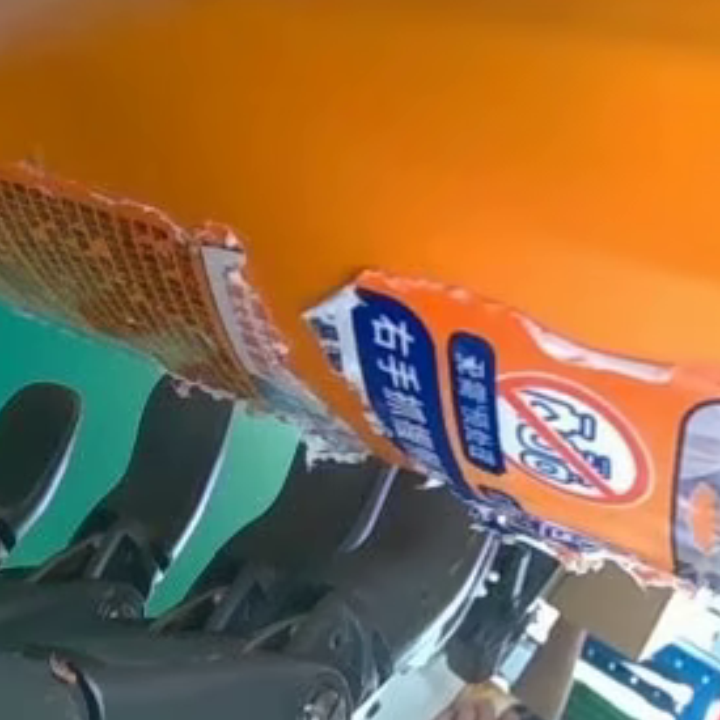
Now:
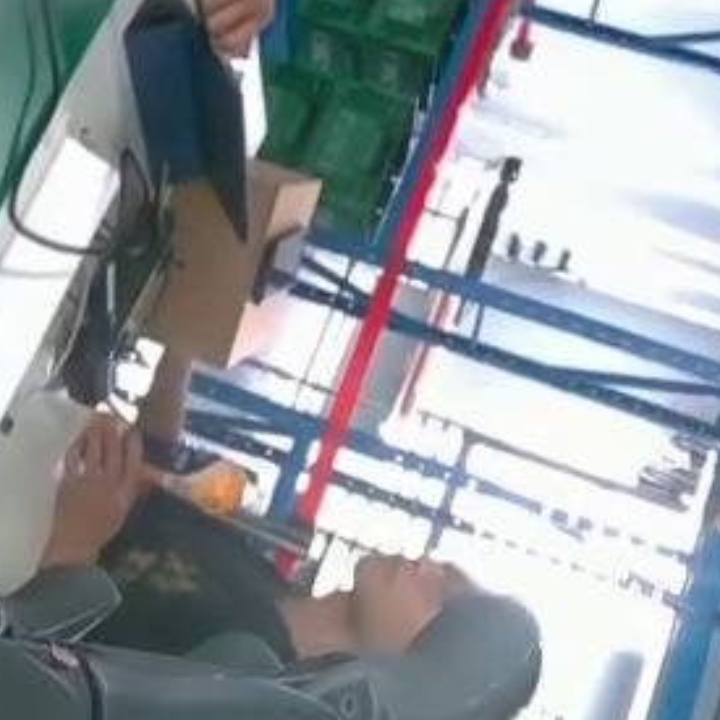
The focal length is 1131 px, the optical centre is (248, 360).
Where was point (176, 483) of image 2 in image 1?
out of view
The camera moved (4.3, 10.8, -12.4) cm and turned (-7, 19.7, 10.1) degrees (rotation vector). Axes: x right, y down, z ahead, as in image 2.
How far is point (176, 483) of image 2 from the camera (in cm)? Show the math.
Match in image 1: out of view, so can't triangulate
Depth by eye ~ 130.9 cm
